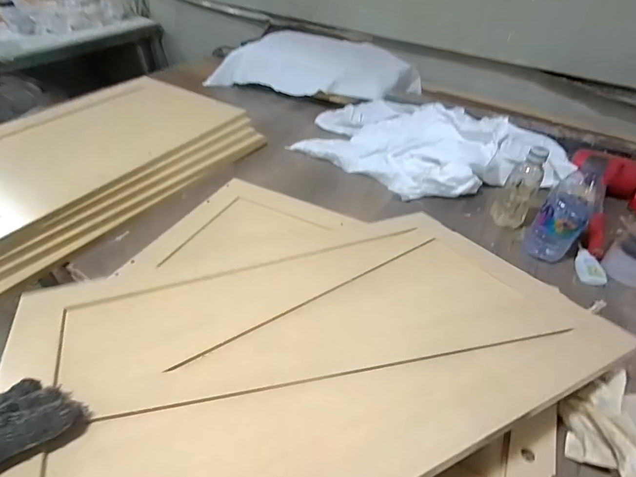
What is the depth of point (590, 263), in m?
0.62
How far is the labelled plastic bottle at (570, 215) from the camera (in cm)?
60.4
